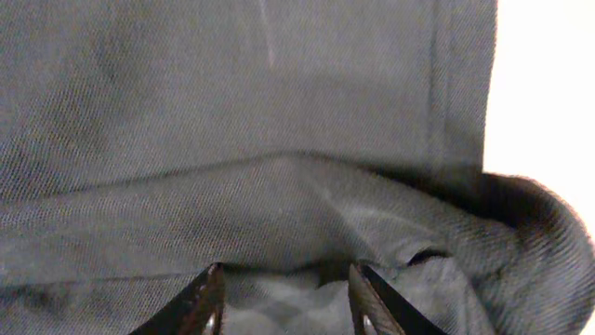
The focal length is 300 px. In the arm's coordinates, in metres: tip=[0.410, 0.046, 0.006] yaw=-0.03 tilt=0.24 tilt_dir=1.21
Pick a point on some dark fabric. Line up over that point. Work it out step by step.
Dark fabric: pixel (246, 134)
Going straight down, the gripper lands at: (291, 254)
Gap right in the image ≈ -0.014 m
Gap up in the image ≈ 0.043 m
Image right, in the arm's axes = (cos(yaw), sin(yaw)) = (cos(-0.03), sin(-0.03)) = (1.000, -0.030)
Image up, in the arm's axes = (-sin(yaw), cos(yaw)) = (0.030, 1.000)
Move = gap right × image right + gap up × image up = -0.014 × (1.000, -0.030) + 0.043 × (0.030, 1.000) = (-0.013, 0.043) m
Target = tip + move = (0.410, 0.046) + (-0.013, 0.043) = (0.397, 0.089) m
Distance to move = √((-0.013)² + 0.043²) = 0.045 m
Lined up already (within 0.02 m)? 0.045 ≥ 0.02, so no
